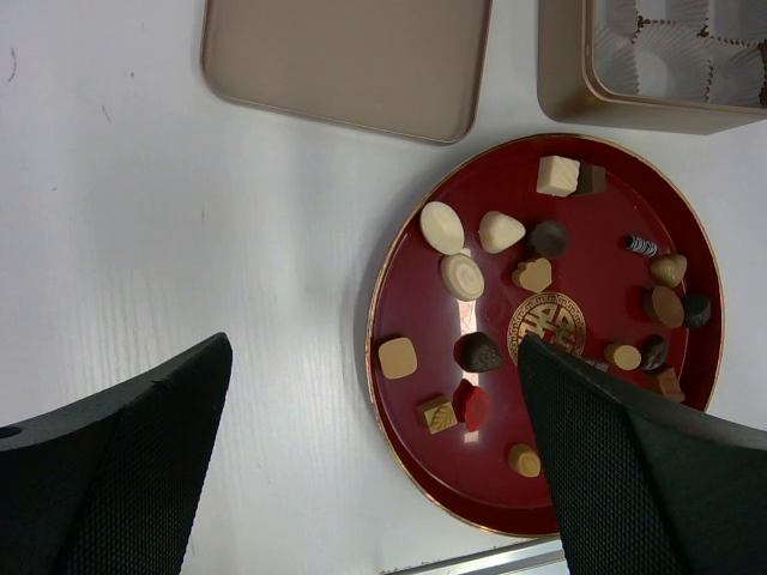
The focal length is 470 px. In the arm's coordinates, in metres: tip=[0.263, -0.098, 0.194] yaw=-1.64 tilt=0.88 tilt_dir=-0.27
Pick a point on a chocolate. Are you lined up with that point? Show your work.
Chocolate: pixel (441, 228)
Where the gripper would land, going straight down: (313, 310)
Error right in the image ~ 0.084 m
Error up in the image ~ 0.057 m
Image right, in the arm's axes = (cos(yaw), sin(yaw)) = (cos(-1.64), sin(-1.64)) = (-0.069, -0.998)
Image up, in the arm's axes = (-sin(yaw), cos(yaw)) = (0.998, -0.069)
Move = error right * image right + error up * image up = 0.084 * (-0.069, -0.998) + 0.057 * (0.998, -0.069) = (0.051, -0.088) m
Goal = tip + move = (0.263, -0.098) + (0.051, -0.088) = (0.314, -0.186) m
Length of the move = sqrt(0.051**2 + (-0.088)**2) = 0.102 m
Lined up (within 0.02 m)? 0.102 >= 0.02, so no
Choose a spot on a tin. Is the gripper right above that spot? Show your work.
Tin: pixel (561, 72)
Where the gripper would land, going straight down: (313, 310)
Error right in the image ~ 0.169 m
Error up in the image ~ 0.167 m
Image right, in the arm's axes = (cos(yaw), sin(yaw)) = (cos(-1.64), sin(-1.64)) = (-0.069, -0.998)
Image up, in the arm's axes = (-sin(yaw), cos(yaw)) = (0.998, -0.069)
Move = error right * image right + error up * image up = 0.169 * (-0.069, -0.998) + 0.167 * (0.998, -0.069) = (0.155, -0.180) m
Goal = tip + move = (0.263, -0.098) + (0.155, -0.180) = (0.418, -0.278) m
Length of the move = sqrt(0.155**2 + (-0.180)**2) = 0.238 m
Lined up (within 0.02 m)? 0.238 >= 0.02, so no
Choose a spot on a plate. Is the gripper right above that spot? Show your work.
Plate: pixel (414, 300)
Where the gripper would land, going straight down: (313, 310)
Error right in the image ~ 0.071 m
Error up in the image ~ 0.007 m
Image right, in the arm's axes = (cos(yaw), sin(yaw)) = (cos(-1.64), sin(-1.64)) = (-0.069, -0.998)
Image up, in the arm's axes = (-sin(yaw), cos(yaw)) = (0.998, -0.069)
Move = error right * image right + error up * image up = 0.071 * (-0.069, -0.998) + 0.007 * (0.998, -0.069) = (0.002, -0.071) m
Goal = tip + move = (0.263, -0.098) + (0.002, -0.071) = (0.265, -0.169) m
Length of the move = sqrt(0.002**2 + (-0.071)**2) = 0.071 m
Lined up (within 0.02 m)? 0.071 >= 0.02, so no
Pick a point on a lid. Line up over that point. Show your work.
Lid: pixel (349, 59)
Where the gripper would land, going straight down: (313, 310)
Error right in the image ~ 0.023 m
Error up in the image ~ 0.171 m
Image right, in the arm's axes = (cos(yaw), sin(yaw)) = (cos(-1.64), sin(-1.64)) = (-0.069, -0.998)
Image up, in the arm's axes = (-sin(yaw), cos(yaw)) = (0.998, -0.069)
Move = error right * image right + error up * image up = 0.023 * (-0.069, -0.998) + 0.171 * (0.998, -0.069) = (0.169, -0.035) m
Goal = tip + move = (0.263, -0.098) + (0.169, -0.035) = (0.432, -0.133) m
Length of the move = sqrt(0.169**2 + (-0.035)**2) = 0.173 m
Already lined up (within 0.02 m)? 0.173 >= 0.02, so no
